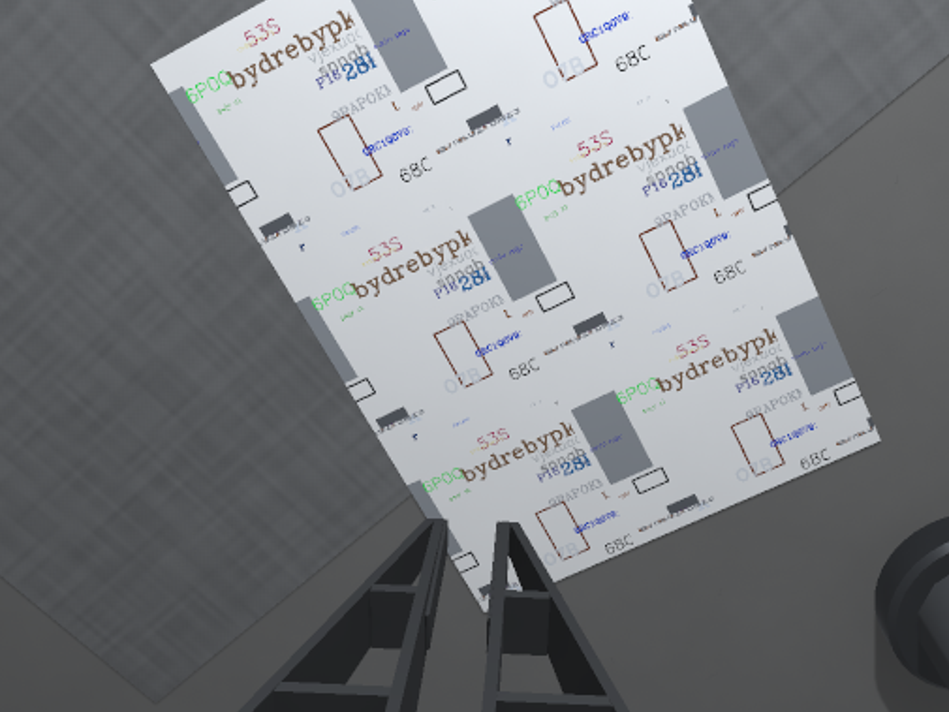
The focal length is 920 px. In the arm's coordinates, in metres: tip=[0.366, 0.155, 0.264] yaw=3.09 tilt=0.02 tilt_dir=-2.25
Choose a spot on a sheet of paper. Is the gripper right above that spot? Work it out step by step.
Sheet of paper: at (528, 216)
Going straight down, the gripper lands at: (508, 247)
Gap right in the image ≈ 0.008 m
Gap up in the image ≈ 0.014 m
Image right, in the arm's axes = (cos(yaw), sin(yaw)) = (cos(3.09), sin(3.09)) = (-0.999, 0.052)
Image up, in the arm's axes = (-sin(yaw), cos(yaw)) = (-0.052, -0.999)
Move = gap right × image right + gap up × image up = 0.008 × (-0.999, 0.052) + 0.014 × (-0.052, -0.999) = (-0.009, -0.014) m
Goal = tip + move = (0.366, 0.155) + (-0.009, -0.014) = (0.357, 0.141) m
Length of the move = √((-0.009)² + (-0.014)²) = 0.017 m
Lined up (within 0.02 m)? 0.017 < 0.02, so yes
